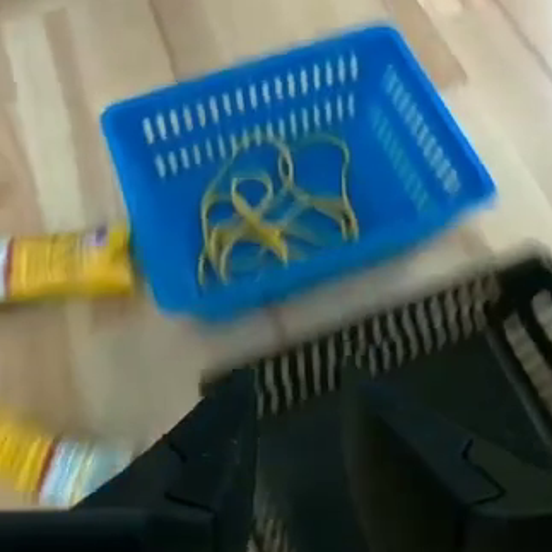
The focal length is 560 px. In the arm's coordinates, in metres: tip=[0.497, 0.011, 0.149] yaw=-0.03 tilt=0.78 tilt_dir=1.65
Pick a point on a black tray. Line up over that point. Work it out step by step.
Black tray: at (516, 393)
Going straight down, the gripper lands at: (317, 481)
Offset right in the picture ~ 0.094 m
Offset up in the picture ~ 0.038 m
Picture right, in the arm's axes = (cos(yaw), sin(yaw)) = (cos(-0.03), sin(-0.03)) = (1.000, -0.030)
Picture up, in the arm's axes = (-sin(yaw), cos(yaw)) = (0.030, 1.000)
Move = offset right * picture right + offset up * picture up = 0.094 * (1.000, -0.030) + 0.038 * (0.030, 1.000) = (0.095, 0.035) m
New position = tip + move = (0.497, 0.011) + (0.095, 0.035) = (0.592, 0.046) m
Distance to move = sqrt(0.095**2 + 0.035**2) = 0.101 m
Lined up before the move (within 0.02 m)? 0.101 >= 0.02, so no
